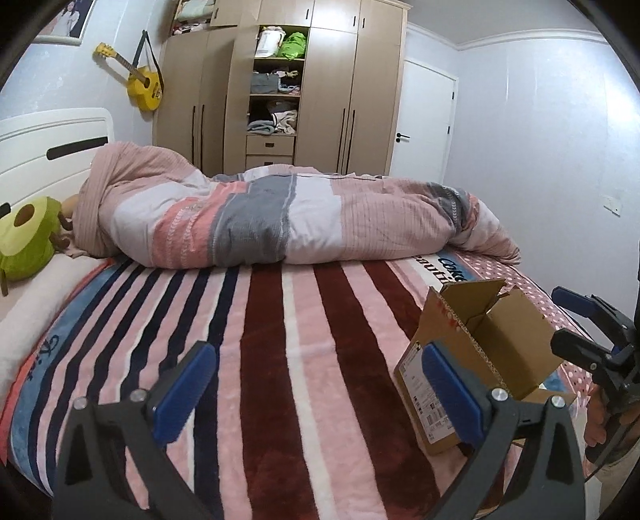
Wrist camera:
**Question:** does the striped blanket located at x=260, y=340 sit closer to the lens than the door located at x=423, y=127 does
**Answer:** yep

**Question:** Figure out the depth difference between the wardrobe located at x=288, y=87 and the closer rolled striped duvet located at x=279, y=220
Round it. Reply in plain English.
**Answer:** Roughly 110 cm.

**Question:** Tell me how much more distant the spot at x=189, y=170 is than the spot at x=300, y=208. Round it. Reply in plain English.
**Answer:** Something like 25 cm.

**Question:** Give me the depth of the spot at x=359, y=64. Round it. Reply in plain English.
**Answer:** About 157 cm from the camera.

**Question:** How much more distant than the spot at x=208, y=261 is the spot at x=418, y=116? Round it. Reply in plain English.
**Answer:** The spot at x=418, y=116 is farther by 177 cm.

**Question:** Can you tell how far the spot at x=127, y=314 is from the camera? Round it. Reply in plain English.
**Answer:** Roughly 39 cm from the viewpoint.

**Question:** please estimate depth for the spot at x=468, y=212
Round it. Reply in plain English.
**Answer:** It's roughly 71 cm from the lens.

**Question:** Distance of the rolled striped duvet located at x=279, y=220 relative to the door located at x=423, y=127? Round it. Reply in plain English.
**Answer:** Around 269 cm, point to point.

